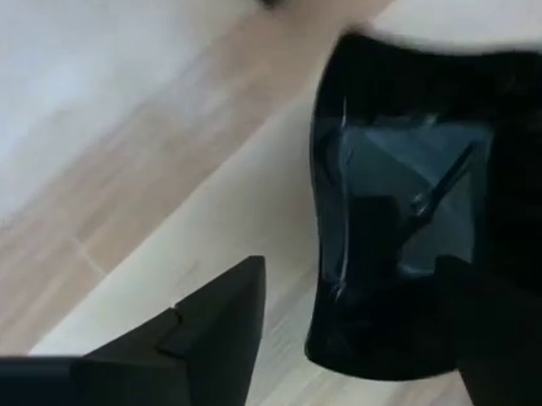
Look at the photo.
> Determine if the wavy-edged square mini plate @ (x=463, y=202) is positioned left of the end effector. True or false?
false
